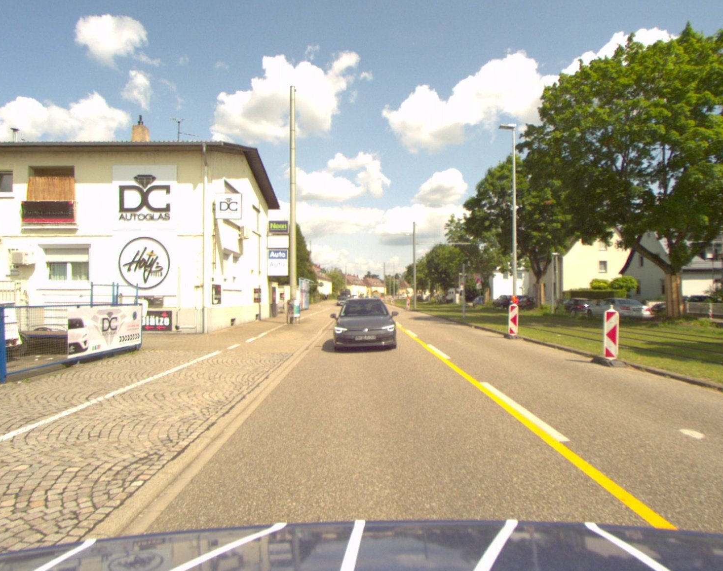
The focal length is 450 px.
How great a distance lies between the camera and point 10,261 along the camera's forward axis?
17.1m

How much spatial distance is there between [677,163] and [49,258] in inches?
1097

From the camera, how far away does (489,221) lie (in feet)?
124

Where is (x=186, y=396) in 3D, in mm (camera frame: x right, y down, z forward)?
(-2839, 1807, 7229)

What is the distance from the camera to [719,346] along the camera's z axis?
14262mm

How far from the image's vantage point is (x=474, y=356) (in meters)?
11.7

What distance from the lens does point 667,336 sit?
17.7m

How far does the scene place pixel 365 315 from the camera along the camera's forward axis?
15515 mm

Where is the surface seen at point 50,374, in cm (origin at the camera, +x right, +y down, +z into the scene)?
(-634, 182, 910)

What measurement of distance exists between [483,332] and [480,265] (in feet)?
120

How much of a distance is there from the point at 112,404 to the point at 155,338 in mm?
10820

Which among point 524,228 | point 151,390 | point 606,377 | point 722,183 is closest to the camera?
point 151,390

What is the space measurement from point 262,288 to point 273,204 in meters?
5.62

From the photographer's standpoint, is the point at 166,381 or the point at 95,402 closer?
the point at 95,402

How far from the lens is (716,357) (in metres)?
11.8

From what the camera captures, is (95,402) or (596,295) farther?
(596,295)

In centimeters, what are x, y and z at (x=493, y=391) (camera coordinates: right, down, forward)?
(216, 175, 733)

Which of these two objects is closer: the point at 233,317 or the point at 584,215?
the point at 233,317

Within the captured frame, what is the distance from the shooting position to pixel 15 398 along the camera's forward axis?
277 inches

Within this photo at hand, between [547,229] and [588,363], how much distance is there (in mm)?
28140

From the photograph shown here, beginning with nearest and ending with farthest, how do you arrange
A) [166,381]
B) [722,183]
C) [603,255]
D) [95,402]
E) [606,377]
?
1. [95,402]
2. [166,381]
3. [606,377]
4. [722,183]
5. [603,255]

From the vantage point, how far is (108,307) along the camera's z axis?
12.0 metres

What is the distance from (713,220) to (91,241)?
27.8 meters
